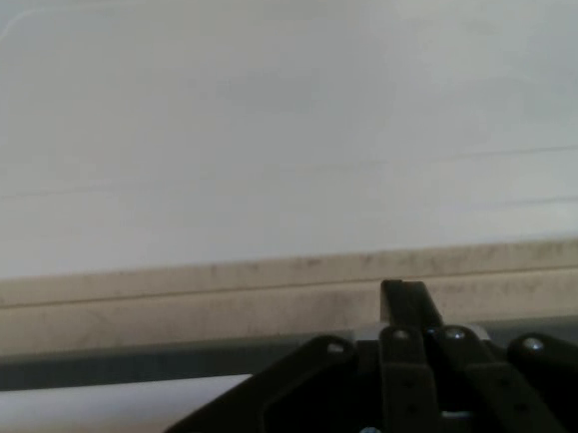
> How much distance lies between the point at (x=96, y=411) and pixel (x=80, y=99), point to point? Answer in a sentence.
distance from the point at (x=96, y=411) to pixel (x=80, y=99) is roughly 18.7 centimeters
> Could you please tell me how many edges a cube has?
A cube has twelve edges.
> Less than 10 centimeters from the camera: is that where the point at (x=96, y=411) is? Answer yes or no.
No.
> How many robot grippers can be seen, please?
One
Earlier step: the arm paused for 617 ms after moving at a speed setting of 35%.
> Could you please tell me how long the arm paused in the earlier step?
The arm paused for 617 ms.
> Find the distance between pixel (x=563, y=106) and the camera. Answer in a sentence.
From the look of it, pixel (x=563, y=106) is 29.7 centimeters from the camera.
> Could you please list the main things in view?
Pale panel, beige edging, black gripper
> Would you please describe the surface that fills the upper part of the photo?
A smooth, pale grey surface
